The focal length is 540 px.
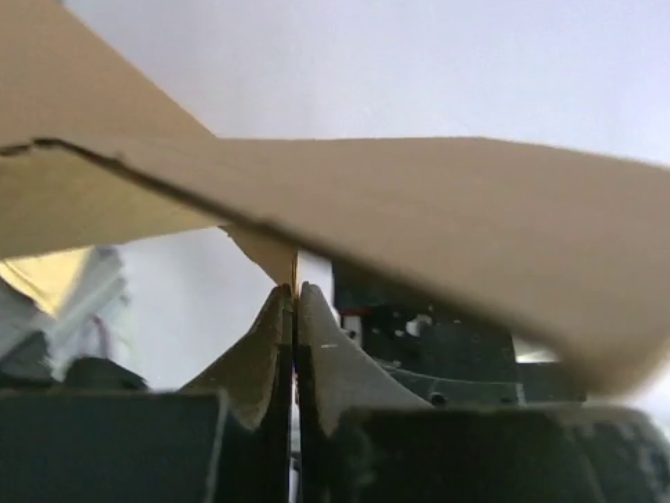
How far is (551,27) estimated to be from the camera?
615 millimetres

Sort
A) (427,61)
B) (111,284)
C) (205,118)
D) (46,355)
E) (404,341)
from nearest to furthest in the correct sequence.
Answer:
(404,341), (46,355), (427,61), (205,118), (111,284)

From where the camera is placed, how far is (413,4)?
2.040 feet

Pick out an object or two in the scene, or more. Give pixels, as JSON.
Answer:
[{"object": "cardboard sheet", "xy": [432, 209]}]

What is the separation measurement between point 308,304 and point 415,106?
578 millimetres

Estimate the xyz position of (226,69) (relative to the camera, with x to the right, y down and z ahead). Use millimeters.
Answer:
(-137, -229, 667)

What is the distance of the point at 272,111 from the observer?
0.682m

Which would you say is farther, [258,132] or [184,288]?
[184,288]

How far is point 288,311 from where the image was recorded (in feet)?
0.395

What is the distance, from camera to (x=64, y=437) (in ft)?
0.105

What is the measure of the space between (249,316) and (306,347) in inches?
28.06

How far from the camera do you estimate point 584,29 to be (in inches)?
24.12

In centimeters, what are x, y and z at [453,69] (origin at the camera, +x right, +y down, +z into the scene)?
(14.0, -21.6, 64.2)

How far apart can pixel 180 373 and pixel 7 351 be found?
0.327 m

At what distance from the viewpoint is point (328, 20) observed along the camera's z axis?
63.7 centimetres

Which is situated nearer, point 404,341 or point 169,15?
point 404,341

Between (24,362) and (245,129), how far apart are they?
0.372m

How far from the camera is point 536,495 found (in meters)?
0.032
